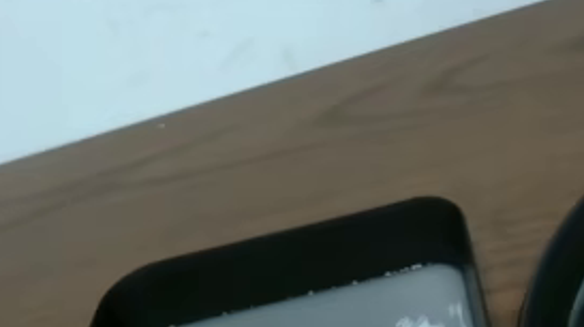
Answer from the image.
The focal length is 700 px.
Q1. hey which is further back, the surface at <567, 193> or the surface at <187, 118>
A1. The surface at <187, 118>.

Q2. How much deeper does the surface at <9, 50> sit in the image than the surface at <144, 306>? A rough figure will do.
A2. 24 cm.

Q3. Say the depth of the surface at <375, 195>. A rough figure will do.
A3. 43 cm.

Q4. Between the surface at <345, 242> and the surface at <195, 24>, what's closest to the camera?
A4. The surface at <345, 242>.

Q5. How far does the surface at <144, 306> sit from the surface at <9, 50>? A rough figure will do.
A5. 33 cm.

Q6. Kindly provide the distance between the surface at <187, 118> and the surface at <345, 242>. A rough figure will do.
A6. 30 cm.

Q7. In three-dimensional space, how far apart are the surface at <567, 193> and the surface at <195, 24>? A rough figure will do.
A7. 35 cm.

